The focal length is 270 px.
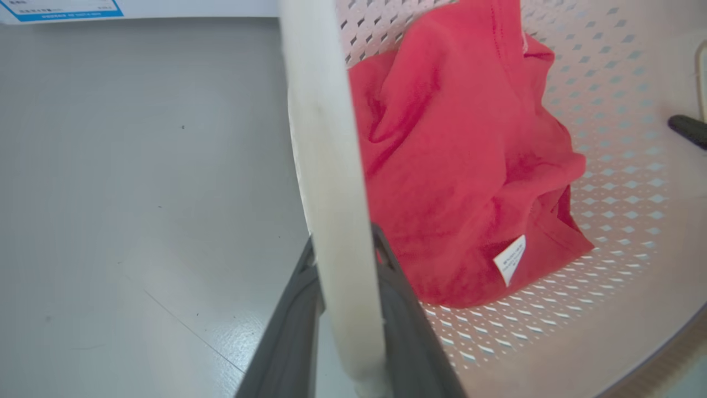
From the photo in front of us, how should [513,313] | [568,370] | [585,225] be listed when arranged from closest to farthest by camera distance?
[568,370] < [513,313] < [585,225]

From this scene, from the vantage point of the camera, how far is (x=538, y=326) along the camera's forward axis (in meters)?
0.148

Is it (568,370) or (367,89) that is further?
(367,89)

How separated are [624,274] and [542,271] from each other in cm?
5.4

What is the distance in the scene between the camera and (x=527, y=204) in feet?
0.515

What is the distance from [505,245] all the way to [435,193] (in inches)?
2.40

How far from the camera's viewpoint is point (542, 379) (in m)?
0.113

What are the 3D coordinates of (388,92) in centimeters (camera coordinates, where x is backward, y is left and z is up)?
(-15.5, -2.2, 5.9)

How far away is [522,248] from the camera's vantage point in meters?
0.172

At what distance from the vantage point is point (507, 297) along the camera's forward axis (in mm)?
177

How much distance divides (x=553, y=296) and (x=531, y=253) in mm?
32

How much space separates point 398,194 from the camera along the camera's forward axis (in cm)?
15.7

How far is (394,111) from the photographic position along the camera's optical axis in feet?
0.512

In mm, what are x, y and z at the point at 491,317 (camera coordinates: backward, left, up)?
(-160, -86, -76)

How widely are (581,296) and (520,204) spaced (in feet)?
0.265

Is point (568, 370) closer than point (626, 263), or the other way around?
point (568, 370)

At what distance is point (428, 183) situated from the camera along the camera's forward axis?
0.153 metres

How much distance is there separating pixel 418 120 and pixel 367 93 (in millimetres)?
37

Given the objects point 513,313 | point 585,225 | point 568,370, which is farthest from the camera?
point 585,225

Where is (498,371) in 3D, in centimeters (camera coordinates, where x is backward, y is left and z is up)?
(-12.1, -6.9, -8.3)

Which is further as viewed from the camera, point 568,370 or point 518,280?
point 518,280

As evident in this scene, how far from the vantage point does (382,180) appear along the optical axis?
158mm

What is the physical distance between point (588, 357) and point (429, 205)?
10.4cm
